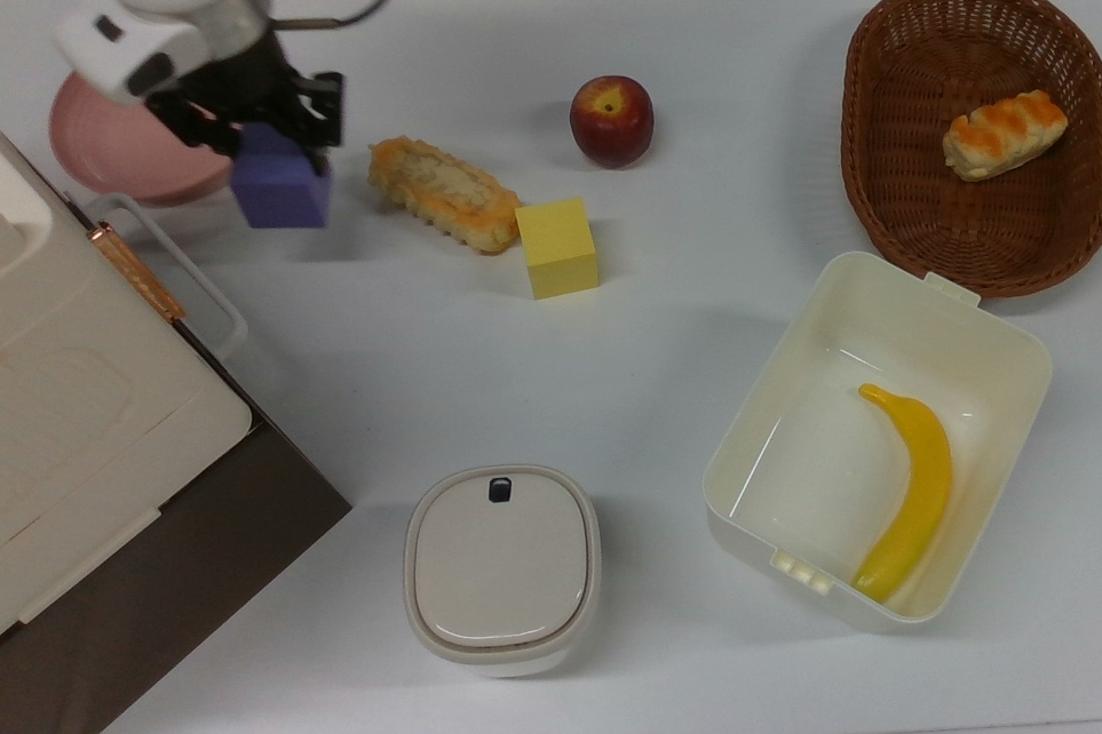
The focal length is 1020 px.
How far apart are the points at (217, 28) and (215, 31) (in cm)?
0.3
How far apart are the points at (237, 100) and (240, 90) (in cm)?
0.9
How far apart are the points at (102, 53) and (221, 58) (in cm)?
7.2
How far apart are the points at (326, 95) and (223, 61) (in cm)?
8.7
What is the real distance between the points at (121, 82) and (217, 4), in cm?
7.4
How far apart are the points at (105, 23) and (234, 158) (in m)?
0.191
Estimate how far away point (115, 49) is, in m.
0.612
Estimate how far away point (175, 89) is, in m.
0.729
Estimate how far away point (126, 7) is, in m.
0.609
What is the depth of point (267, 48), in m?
0.685
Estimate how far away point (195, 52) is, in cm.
63.2
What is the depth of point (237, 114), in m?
0.750
